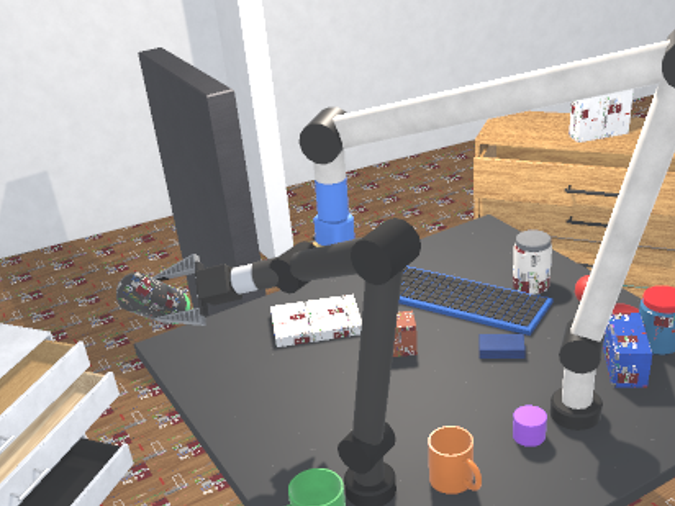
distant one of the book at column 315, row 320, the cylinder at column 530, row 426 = the book
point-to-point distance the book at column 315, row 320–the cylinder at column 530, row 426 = 0.54 m
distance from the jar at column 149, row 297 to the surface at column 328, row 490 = 0.43 m
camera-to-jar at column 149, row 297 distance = 1.38 m
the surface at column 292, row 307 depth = 1.78 m
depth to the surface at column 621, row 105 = 2.37 m
